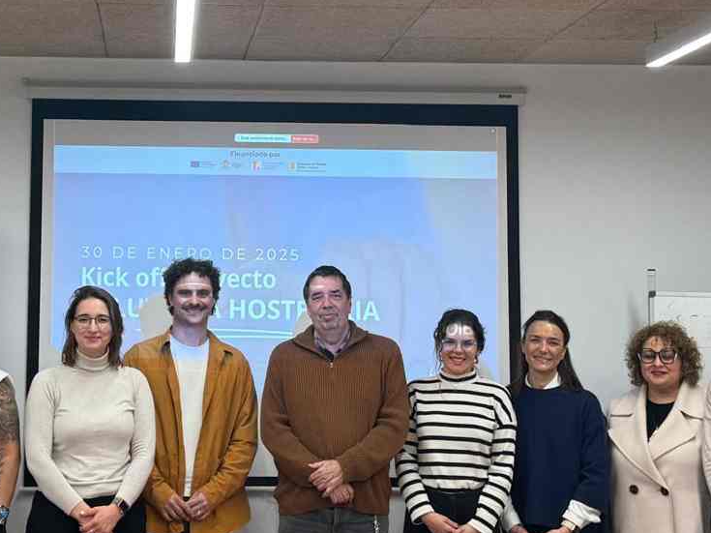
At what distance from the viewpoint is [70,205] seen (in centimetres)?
528

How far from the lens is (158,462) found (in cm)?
430

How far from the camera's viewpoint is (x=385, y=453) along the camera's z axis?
4280 millimetres

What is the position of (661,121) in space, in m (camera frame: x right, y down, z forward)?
(1.45, -0.70, 5.78)

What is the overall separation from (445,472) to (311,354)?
0.66 meters

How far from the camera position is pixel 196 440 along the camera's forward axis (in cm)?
434

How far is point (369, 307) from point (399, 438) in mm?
1202

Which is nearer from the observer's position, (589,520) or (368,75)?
(589,520)

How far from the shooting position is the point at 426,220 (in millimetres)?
5540

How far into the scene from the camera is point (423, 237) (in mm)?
5528

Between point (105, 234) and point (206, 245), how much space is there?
0.47 meters

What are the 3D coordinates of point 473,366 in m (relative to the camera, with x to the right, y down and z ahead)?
(0.44, 0.38, 4.53)

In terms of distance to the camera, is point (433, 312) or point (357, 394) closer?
point (357, 394)

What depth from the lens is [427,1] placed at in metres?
4.51

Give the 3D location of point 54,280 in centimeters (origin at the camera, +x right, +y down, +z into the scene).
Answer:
(-138, 6, 523)

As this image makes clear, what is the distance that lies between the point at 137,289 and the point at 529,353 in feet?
5.93

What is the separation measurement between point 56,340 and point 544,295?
7.52ft

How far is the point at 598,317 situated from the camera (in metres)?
5.67

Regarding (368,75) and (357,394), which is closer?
(357,394)

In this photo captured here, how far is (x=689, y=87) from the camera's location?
19.0 feet

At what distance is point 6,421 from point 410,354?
211 cm
